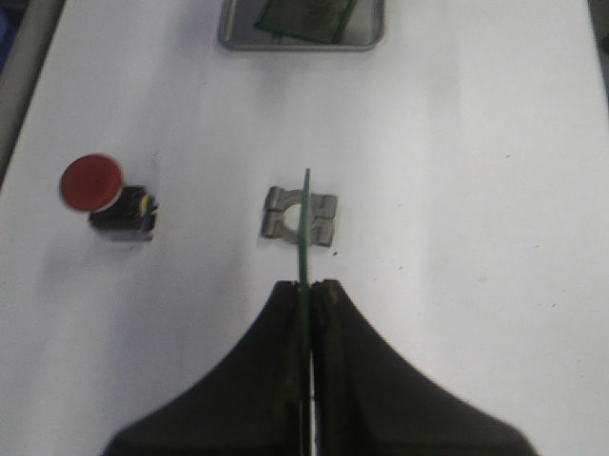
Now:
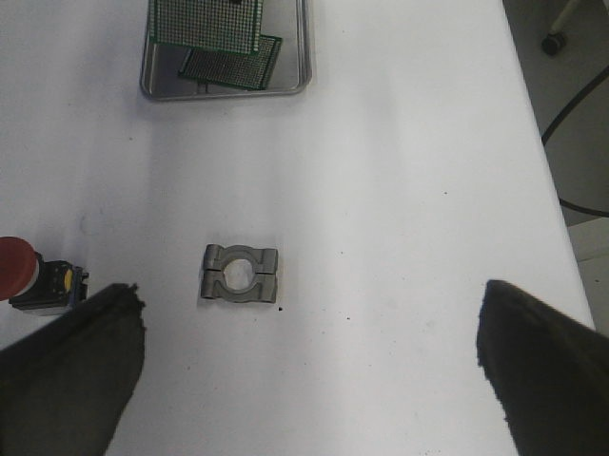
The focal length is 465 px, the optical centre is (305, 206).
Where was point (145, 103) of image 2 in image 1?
[221, 50]
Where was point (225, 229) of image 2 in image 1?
[288, 174]
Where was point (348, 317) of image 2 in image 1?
[401, 267]
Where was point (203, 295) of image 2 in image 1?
[263, 234]
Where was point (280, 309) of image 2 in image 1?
[335, 253]
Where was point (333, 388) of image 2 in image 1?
[381, 331]
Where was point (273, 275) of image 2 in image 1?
[332, 220]
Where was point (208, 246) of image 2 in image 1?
[272, 188]
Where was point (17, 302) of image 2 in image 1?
[96, 220]
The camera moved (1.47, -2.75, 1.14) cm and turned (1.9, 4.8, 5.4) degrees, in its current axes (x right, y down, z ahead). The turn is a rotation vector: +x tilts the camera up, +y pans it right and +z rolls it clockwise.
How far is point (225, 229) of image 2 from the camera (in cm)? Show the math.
Match in image 1: (288, 174)
Lens distortion: small
Without the rotation = (288, 174) rotated by (-1.9, -4.8, -5.4) degrees = (247, 193)
Parallax in y = 193 - 229 = -36 px
Pixels from centre = 193 - 206 = -13 px
Depth = (focal length * move down - pixels from centre * move ahead) / parallax = (465 * (-2.75) - (-13) * 1.14) / (-36) = (-1278.75 - (-14.82)) / (-36) = -1263.93 / (-36) = 35.1 cm
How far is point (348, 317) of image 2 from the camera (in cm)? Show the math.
Match in image 1: (401, 267)
Lens distortion: small
Without the rotation = (401, 267) rotated by (-1.9, -4.8, -5.4) degrees = (367, 274)
Parallax in y = 274 - 317 = -43 px
Pixels from centre = 274 - 206 = 68 px
Depth = (focal length * move down - pixels from centre * move ahead) / parallax = (465 * (-2.75) - 68 * 1.14) / (-43) = (-1278.75 - 77.52) / (-43) = -1356.27 / (-43) = 31.5 cm
